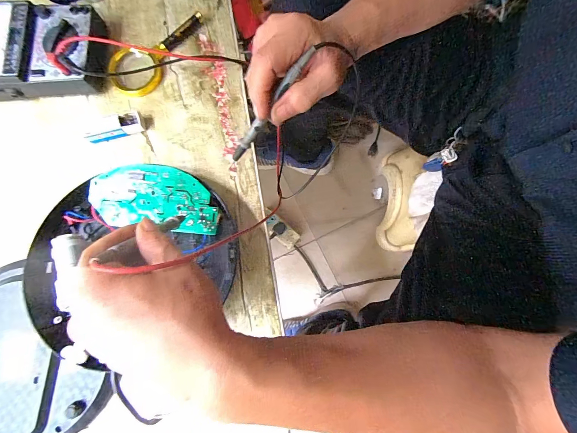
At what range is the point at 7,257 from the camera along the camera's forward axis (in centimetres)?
38.3

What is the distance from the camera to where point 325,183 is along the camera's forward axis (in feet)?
2.82

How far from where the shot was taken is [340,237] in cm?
83.1

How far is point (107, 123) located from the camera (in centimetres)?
35.9

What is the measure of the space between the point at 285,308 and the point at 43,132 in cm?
63.8

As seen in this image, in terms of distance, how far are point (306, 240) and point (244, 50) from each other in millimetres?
538

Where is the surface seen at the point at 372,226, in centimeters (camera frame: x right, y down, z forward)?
(25.3, 2.9, 84.3)

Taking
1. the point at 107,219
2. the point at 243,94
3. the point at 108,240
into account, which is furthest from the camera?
the point at 243,94

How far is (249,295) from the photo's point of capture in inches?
13.56

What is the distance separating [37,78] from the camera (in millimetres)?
352

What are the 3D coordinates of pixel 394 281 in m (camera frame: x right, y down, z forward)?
(0.300, 0.184, 0.792)

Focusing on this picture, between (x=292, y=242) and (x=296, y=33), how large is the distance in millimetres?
600

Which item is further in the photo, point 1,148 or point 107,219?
point 1,148

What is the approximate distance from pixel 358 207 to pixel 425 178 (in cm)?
31.3

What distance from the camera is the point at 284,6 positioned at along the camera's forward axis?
2.311ft

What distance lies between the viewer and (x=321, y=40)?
247 millimetres

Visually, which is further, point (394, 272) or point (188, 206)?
point (394, 272)

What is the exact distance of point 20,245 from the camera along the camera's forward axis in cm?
39.0

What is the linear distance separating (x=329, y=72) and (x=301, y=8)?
609mm

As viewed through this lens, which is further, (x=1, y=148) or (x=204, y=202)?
(x=1, y=148)

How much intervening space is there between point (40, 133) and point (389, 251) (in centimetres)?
79.8

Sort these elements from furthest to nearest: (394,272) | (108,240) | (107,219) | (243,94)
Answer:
(394,272)
(243,94)
(107,219)
(108,240)

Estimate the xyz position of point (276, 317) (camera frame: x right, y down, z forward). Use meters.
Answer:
(-0.014, 0.123, 0.341)
